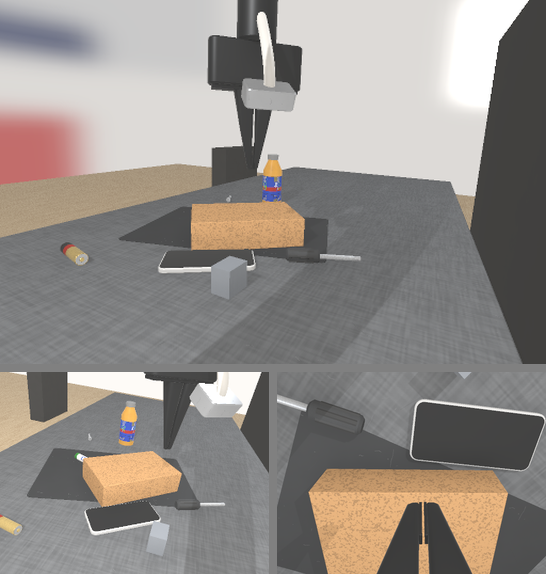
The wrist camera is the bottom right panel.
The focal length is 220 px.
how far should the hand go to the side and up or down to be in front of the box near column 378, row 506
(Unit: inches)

left: 1.7 inches, down: 3.0 inches

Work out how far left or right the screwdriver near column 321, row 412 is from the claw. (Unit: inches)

left: 3.8 inches

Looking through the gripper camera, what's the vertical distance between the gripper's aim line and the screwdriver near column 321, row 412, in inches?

up: 0.6 inches

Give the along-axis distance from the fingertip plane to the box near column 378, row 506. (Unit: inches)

around 3.7 inches

